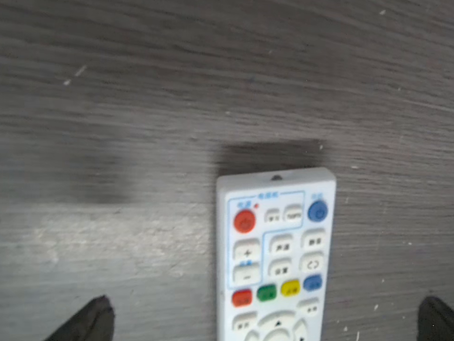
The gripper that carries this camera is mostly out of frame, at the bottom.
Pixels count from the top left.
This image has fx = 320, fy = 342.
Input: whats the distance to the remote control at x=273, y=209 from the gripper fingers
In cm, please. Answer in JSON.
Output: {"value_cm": 4.0}
